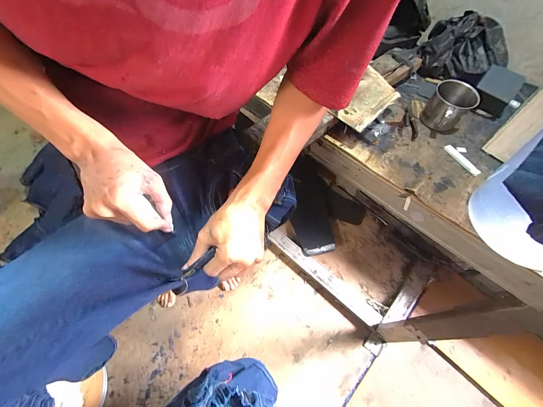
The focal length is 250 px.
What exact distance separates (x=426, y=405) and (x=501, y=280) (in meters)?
0.83

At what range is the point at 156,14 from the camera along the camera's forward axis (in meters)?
0.20

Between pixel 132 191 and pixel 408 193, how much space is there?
453 millimetres

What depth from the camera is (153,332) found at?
1110 millimetres

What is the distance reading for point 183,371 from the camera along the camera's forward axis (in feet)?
3.41

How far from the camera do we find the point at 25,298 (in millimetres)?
328

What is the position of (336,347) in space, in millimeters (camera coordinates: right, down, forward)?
(279, 614, 1083)

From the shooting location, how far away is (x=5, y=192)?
1.55 meters

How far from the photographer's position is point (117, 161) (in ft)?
0.99

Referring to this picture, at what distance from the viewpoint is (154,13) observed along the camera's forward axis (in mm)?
199

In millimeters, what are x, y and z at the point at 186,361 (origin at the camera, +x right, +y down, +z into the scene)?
(-356, 658, 1058)

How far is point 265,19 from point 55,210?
1.55 metres

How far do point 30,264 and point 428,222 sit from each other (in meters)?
0.68

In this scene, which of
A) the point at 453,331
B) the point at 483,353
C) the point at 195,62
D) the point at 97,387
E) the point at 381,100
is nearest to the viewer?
the point at 195,62

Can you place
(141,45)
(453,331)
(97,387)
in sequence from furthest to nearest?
1. (97,387)
2. (453,331)
3. (141,45)

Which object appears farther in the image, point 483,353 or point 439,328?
point 483,353

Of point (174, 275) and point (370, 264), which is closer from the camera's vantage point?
point (174, 275)

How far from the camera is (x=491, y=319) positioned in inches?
23.04

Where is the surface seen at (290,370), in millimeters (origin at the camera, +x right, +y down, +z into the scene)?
(80, 683, 1038)

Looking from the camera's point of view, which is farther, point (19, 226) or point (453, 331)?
point (19, 226)

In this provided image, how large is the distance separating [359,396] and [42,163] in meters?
1.93

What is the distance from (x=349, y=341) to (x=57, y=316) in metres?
1.08

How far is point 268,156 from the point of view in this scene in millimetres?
362
